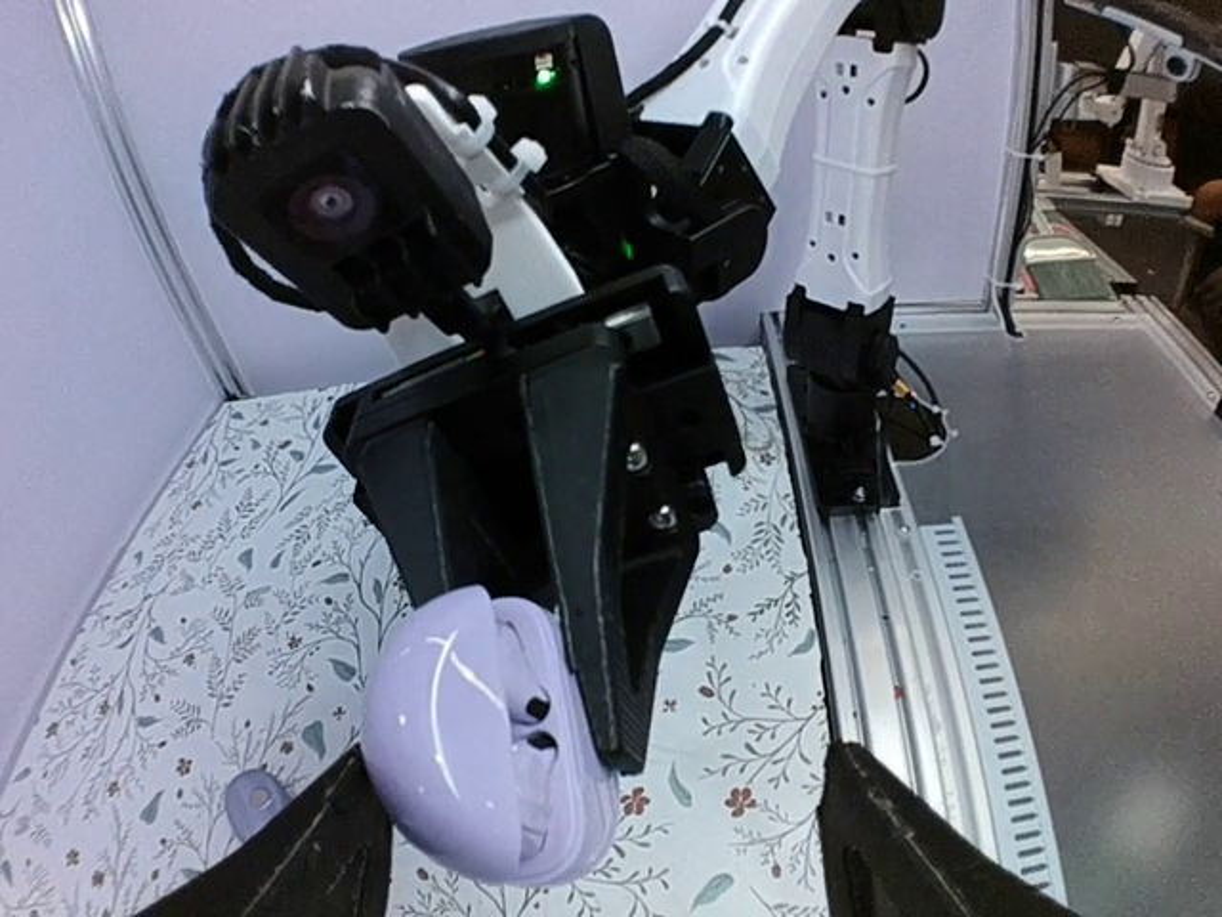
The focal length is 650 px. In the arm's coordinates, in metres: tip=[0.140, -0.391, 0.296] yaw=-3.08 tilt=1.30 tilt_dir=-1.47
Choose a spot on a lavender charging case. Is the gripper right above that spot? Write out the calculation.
Lavender charging case: pixel (489, 774)
Spot straight below the gripper: (607, 779)
Offset right in the image ≈ -0.014 m
Offset up in the image ≈ -0.005 m
Image right, in the arm's axes = (cos(yaw), sin(yaw)) = (cos(-3.08), sin(-3.08)) = (-0.998, -0.062)
Image up, in the arm's axes = (-sin(yaw), cos(yaw)) = (0.062, -0.998)
Move = offset right × image right + offset up × image up = -0.014 × (-0.998, -0.062) + (-0.005) × (0.062, -0.998) = (0.014, 0.006) m
New position = tip + move = (0.140, -0.391) + (0.014, 0.006) = (0.154, -0.385) m
Distance to move = √(0.014² + 0.006²) = 0.015 m
Lined up (within 0.02 m)? 0.015 < 0.02, so yes
